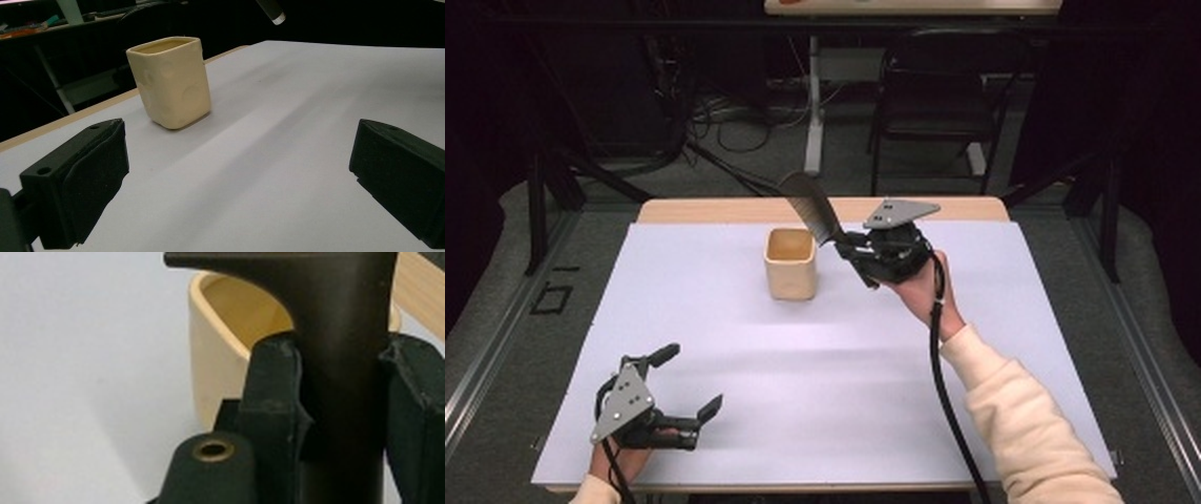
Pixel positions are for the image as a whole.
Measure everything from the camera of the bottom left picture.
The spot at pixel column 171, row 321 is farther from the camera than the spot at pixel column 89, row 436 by 62 mm.
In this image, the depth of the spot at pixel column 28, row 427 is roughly 316 mm.
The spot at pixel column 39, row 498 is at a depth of 287 mm.
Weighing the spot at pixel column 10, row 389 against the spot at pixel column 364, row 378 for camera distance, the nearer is the spot at pixel column 364, row 378.
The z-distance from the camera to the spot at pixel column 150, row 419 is 318 mm.
